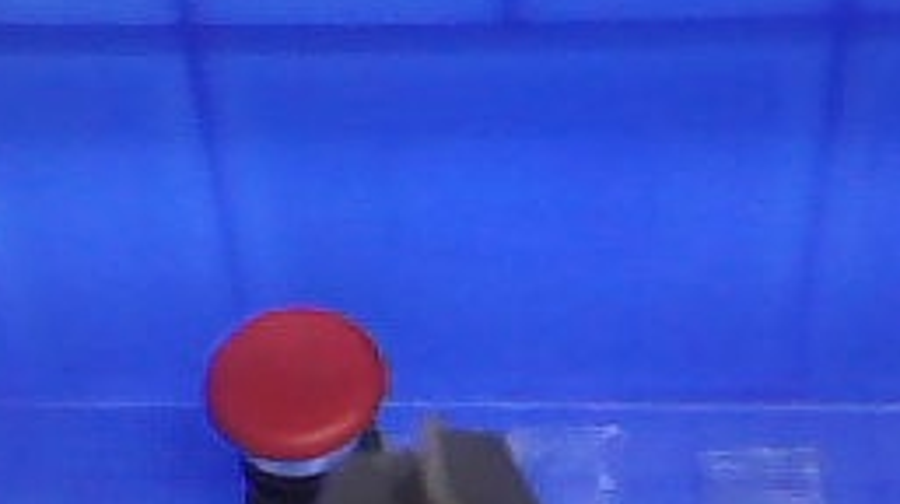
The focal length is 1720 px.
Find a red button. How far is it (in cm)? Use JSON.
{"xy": [302, 379], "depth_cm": 36.8}
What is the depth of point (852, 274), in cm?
41.2
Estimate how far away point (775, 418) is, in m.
0.44
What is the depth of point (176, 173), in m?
0.40
